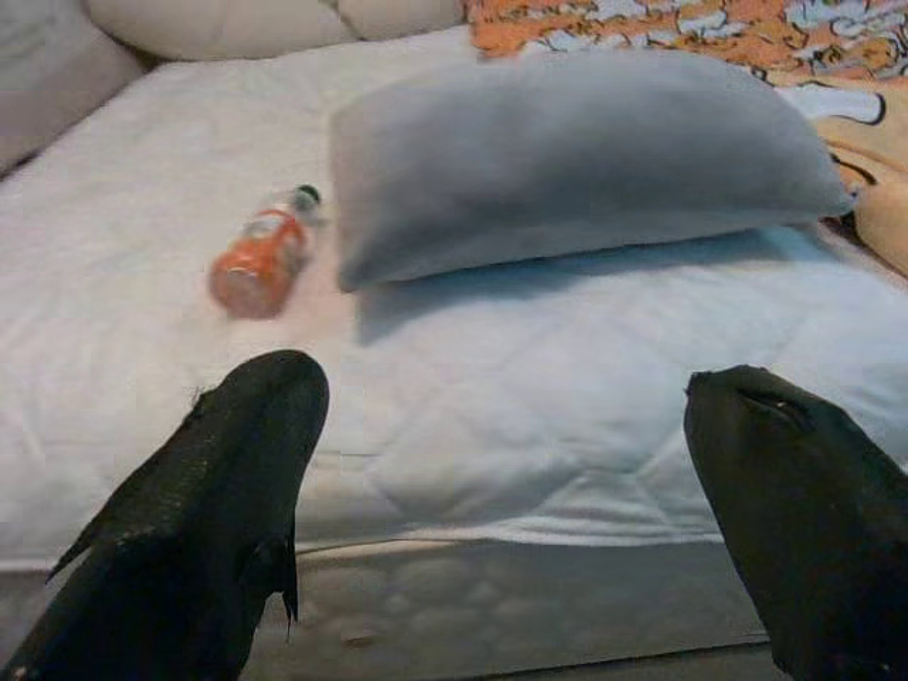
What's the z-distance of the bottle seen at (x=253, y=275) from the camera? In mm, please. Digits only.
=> 453
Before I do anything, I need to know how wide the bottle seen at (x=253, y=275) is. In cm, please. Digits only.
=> 5.7
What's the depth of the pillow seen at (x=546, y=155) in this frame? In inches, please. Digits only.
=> 15.6
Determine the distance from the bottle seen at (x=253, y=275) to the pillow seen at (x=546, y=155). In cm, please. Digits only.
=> 23.8
